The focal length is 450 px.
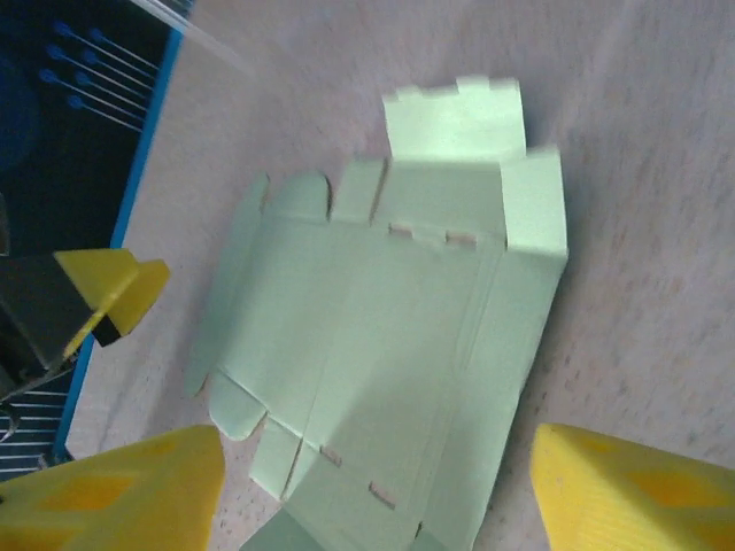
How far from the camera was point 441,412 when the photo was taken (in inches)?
9.08

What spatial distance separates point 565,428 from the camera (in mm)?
85

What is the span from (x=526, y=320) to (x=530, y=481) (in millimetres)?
71

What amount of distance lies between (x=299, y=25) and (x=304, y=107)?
10.8 cm

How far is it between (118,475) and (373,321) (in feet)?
0.689

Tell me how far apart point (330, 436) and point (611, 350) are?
0.170 metres

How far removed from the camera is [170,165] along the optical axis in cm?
58.2

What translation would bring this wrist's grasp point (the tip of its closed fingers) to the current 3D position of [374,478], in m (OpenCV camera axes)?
(0.002, 0.075, 0.155)

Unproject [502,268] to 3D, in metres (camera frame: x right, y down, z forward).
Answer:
(0.067, -0.006, 0.227)

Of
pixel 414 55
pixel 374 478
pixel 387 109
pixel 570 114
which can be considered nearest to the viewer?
pixel 570 114

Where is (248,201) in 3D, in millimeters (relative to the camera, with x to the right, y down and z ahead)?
(-112, -73, 418)

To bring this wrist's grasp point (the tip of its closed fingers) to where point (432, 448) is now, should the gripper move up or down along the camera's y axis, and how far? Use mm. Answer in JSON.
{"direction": "down", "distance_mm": 51}

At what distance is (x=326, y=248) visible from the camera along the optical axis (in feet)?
1.062

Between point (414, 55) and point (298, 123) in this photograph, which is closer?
point (414, 55)

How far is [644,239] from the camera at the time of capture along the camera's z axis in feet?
0.610

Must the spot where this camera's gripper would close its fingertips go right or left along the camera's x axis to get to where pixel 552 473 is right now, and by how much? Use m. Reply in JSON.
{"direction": "right", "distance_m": 0.033}

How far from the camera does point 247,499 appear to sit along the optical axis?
318 mm

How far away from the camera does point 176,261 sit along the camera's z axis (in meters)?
0.497

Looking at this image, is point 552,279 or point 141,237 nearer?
point 552,279

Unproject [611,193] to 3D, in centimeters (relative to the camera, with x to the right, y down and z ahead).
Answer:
(10.8, -3.9, 19.9)

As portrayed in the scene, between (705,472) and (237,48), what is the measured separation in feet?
1.915

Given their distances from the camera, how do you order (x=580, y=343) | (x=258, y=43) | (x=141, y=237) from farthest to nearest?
(x=141, y=237), (x=258, y=43), (x=580, y=343)

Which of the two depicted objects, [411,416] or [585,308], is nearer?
[585,308]

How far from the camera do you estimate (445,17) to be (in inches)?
11.74

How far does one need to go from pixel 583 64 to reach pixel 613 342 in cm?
13.9

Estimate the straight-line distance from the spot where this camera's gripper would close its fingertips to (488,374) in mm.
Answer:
138

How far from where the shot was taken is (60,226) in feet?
2.167
